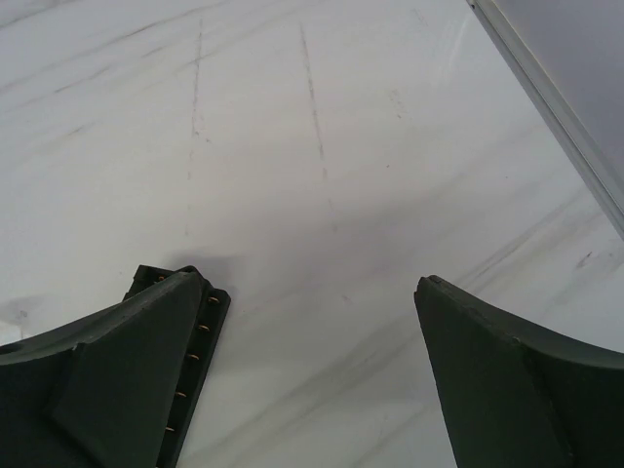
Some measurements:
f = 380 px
Can you measure the surface at <573, 23> to the surface at <57, 212>?
[A] 21cm [B] 42cm
B
Along the viewing direction, how far away is the surface at <57, 212>?
[A] 52cm [B] 24cm
B
Distance from camera: which is greater, the surface at <208, 58> or the surface at <151, 397>?
[A] the surface at <151, 397> [B] the surface at <208, 58>
B
Hey, which is nearer the camera, the surface at <178, 85> or the surface at <502, 175>?
[A] the surface at <502, 175> [B] the surface at <178, 85>
A
What's the depth of the surface at <247, 279> in this frame?
[A] 22cm [B] 11cm [C] 5cm
A
Judge whether the surface at <573, 23> lies more than 20cm away from the camera.
[A] Yes [B] No
A
Estimate how far the surface at <502, 175> lies from the surface at <151, 397> in the physical scene.
[A] 12cm [B] 25cm
B
What distance is there between the surface at <208, 58> and the surface at <247, 279>?
[A] 11cm [B] 39cm [C] 72cm [D] 21cm
D
